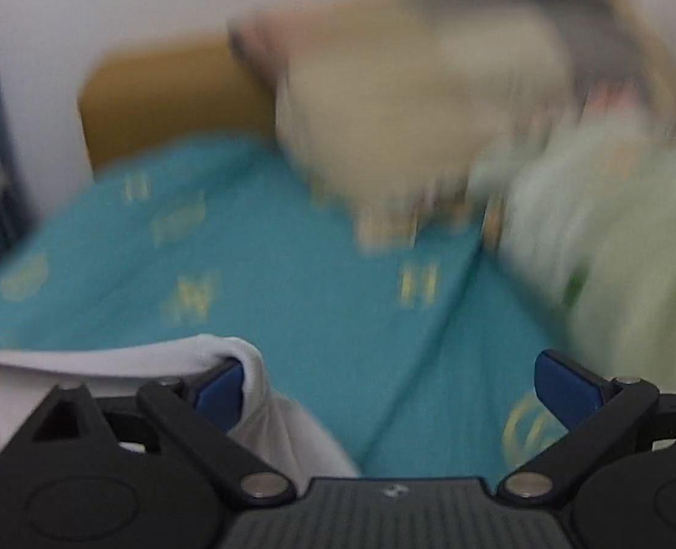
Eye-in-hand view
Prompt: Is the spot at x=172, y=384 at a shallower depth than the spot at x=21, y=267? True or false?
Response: True.

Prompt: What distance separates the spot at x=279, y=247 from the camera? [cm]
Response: 43.1

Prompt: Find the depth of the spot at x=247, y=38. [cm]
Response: 56.7

